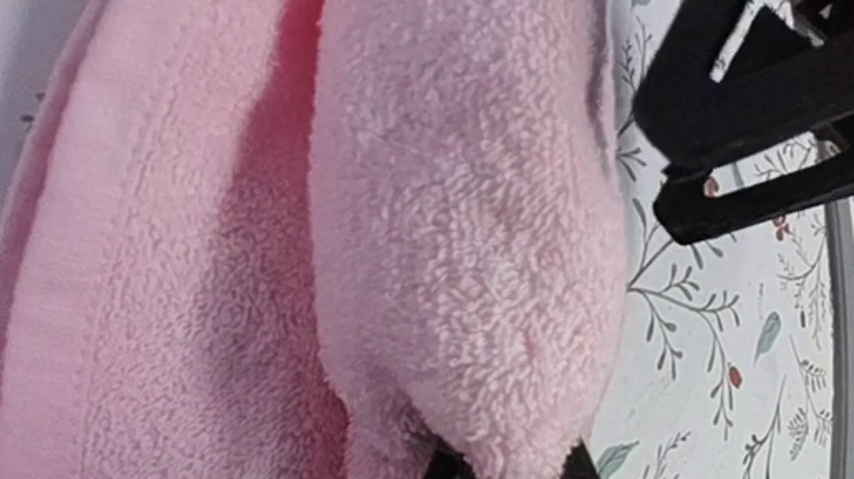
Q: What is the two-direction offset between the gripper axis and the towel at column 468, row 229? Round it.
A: Shift 1 cm to the left and 4 cm up.
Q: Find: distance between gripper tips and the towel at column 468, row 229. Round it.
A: It's 4 cm.
